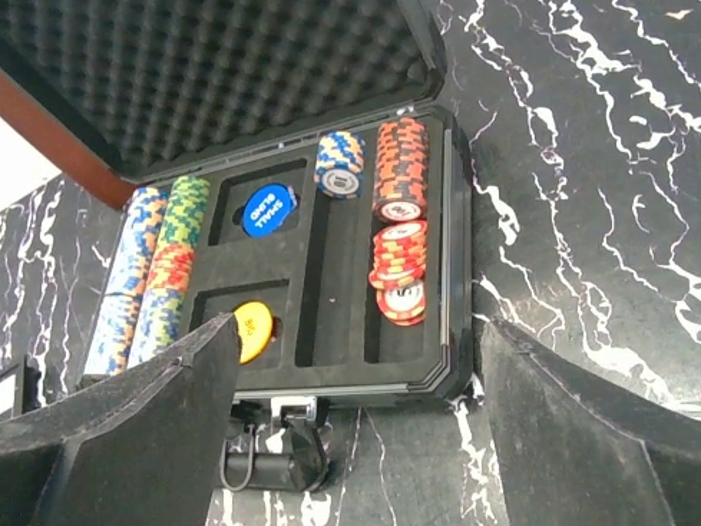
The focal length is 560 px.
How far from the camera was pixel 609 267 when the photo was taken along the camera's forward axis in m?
0.35

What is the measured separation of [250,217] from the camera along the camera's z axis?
0.48m

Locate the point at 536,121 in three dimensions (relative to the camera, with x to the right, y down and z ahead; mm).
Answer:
(142, -108, 421)

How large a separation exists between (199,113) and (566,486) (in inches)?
18.21

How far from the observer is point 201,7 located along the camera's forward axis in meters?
0.40

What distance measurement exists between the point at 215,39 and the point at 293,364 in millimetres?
250

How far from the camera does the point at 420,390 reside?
1.067 ft

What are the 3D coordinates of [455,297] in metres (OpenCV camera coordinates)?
(0.065, 0.021, 0.351)

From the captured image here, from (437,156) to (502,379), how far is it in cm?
28.5

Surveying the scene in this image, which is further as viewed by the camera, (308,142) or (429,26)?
(308,142)

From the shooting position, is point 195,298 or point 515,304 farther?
point 195,298

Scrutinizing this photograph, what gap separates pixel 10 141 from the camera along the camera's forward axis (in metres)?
0.70

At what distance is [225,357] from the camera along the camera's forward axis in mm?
135

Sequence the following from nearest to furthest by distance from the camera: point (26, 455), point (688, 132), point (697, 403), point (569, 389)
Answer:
1. point (26, 455)
2. point (569, 389)
3. point (697, 403)
4. point (688, 132)

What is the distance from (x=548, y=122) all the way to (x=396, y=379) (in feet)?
0.75

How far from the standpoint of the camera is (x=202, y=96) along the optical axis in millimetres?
472

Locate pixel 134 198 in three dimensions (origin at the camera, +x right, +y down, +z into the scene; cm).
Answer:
(-19.9, -5.9, 51.9)

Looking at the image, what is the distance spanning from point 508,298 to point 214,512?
26.8 cm

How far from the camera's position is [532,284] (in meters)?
0.37

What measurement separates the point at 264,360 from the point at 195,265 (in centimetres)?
11.1

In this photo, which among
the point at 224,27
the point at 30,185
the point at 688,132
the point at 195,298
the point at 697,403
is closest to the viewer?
the point at 697,403

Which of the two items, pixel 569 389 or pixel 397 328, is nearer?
pixel 569 389

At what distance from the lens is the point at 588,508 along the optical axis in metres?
0.08
